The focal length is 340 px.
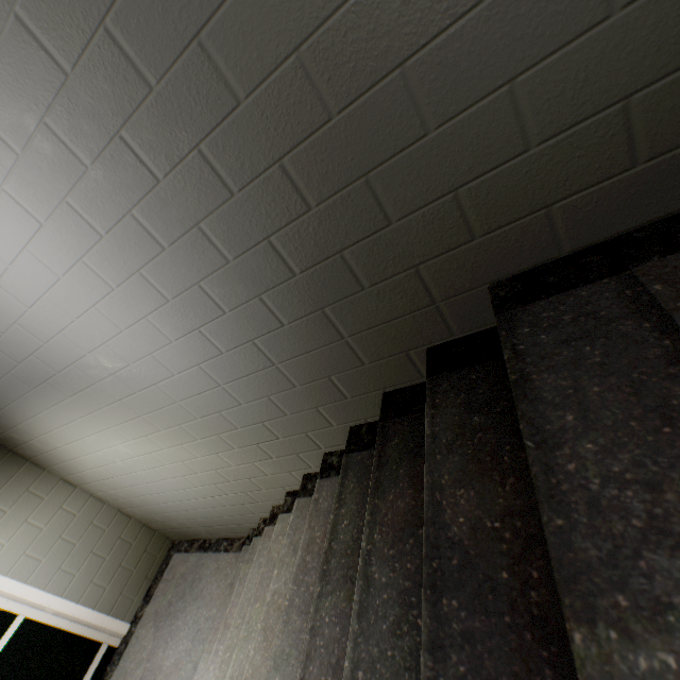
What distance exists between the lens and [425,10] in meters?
0.75

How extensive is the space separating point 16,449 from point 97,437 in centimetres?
126

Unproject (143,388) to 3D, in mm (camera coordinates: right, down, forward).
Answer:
(-1144, 282, 1983)

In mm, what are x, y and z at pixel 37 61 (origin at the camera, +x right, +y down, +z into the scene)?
(-865, -798, 973)

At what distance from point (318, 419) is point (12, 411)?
2.47 meters

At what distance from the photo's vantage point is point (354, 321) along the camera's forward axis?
135cm

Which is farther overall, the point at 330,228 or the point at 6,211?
the point at 6,211

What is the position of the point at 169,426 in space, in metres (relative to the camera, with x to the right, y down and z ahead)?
(-1.11, 0.57, 2.22)

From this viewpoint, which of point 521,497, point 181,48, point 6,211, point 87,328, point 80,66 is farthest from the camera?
point 87,328

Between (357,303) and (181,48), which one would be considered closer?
(181,48)

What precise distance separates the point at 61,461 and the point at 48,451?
0.56ft

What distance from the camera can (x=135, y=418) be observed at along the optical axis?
2240 mm

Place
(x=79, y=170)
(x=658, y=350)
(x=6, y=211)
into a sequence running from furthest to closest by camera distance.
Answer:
(x=6, y=211)
(x=79, y=170)
(x=658, y=350)

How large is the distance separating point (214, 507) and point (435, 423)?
8.87 feet

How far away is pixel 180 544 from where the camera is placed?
12.7 ft

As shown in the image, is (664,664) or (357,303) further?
(357,303)

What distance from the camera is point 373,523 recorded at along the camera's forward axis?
3.74 feet

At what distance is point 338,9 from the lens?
777 millimetres

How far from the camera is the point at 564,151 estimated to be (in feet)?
2.83

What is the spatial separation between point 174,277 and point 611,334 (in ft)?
4.76

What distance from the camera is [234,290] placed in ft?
4.50

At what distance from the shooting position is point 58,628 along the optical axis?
3.13 m

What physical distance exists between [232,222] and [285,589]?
178 cm
